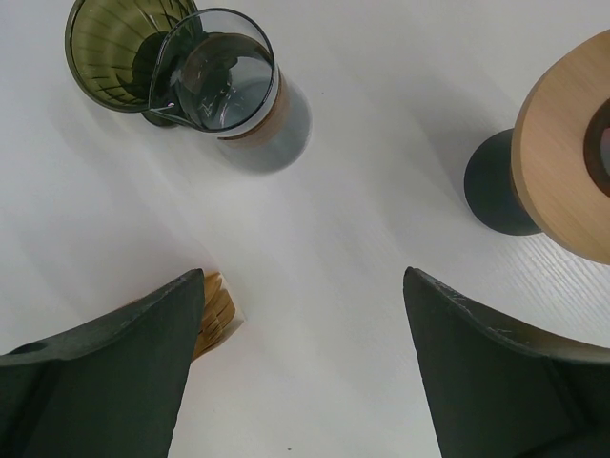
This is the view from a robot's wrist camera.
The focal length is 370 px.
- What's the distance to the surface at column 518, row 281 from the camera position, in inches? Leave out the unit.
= 12.6
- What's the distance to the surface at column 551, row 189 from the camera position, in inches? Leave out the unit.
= 7.3
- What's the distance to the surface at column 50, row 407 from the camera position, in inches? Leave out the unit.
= 2.4
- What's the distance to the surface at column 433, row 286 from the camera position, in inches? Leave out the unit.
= 4.7
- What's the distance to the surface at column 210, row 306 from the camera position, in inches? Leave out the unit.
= 12.4
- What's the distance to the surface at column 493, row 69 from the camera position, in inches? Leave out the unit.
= 12.5
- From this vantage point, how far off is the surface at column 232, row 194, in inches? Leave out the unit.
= 13.6
